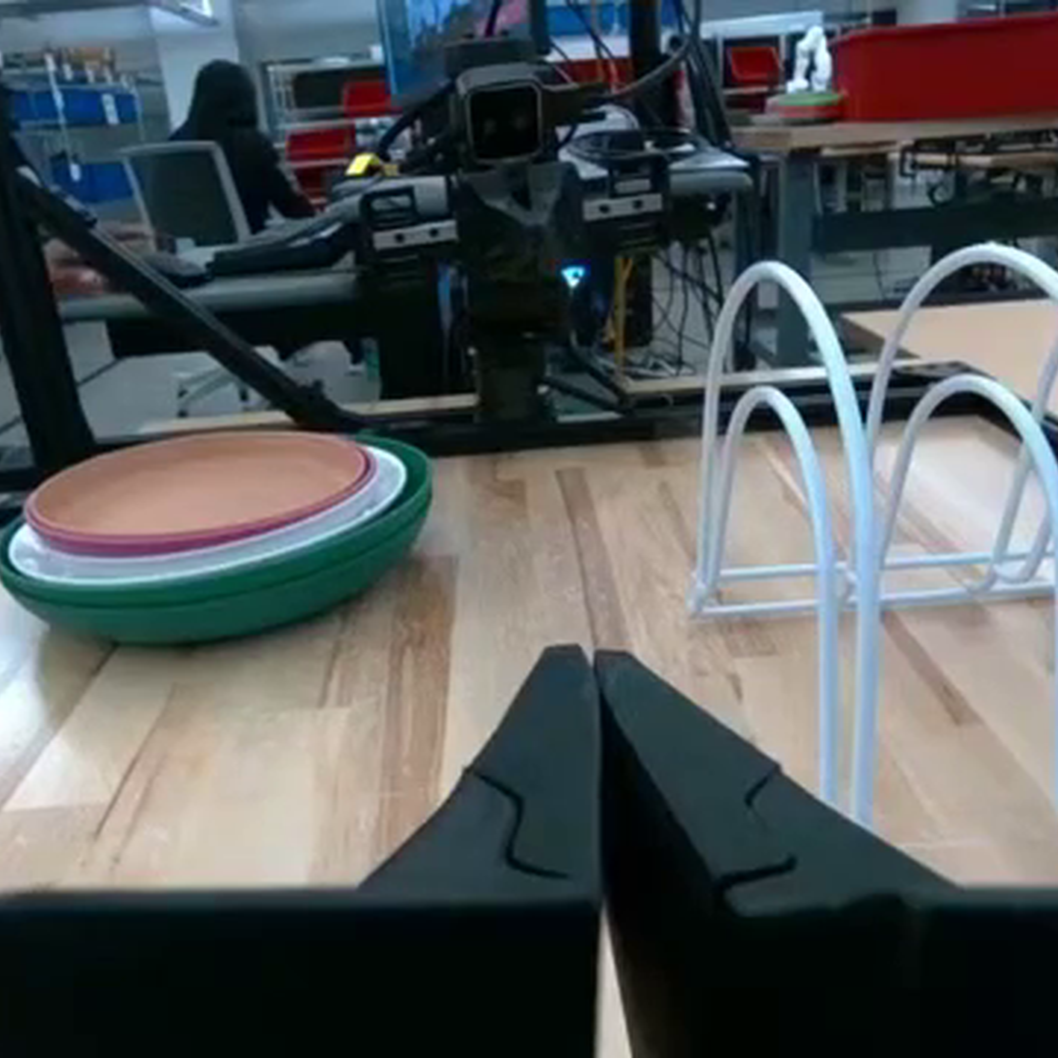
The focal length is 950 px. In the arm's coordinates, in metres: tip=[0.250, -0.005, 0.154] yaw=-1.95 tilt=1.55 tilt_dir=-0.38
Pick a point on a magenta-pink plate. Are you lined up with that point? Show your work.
Magenta-pink plate: pixel (104, 548)
Going straight down, the gripper lands: below the picture
Offset right in the picture ≈ -0.227 m
Offset up in the picture ≈ 0.352 m
Picture right, in the arm's axes = (cos(yaw), sin(yaw)) = (cos(-1.95), sin(-1.95)) = (-0.370, -0.929)
Picture up, in the arm's axes = (-sin(yaw), cos(yaw)) = (0.929, -0.370)
Move = offset right * picture right + offset up * picture up = -0.227 * (-0.370, -0.929) + 0.352 * (0.929, -0.370) = (0.411, 0.081) m
Target = tip + move = (0.250, -0.005) + (0.411, 0.081) = (0.661, 0.076) m
Length of the move = sqrt(0.411^2 + 0.081^2) = 0.419 m
Lined up (within 0.02 m)? 0.419 >= 0.02, so no
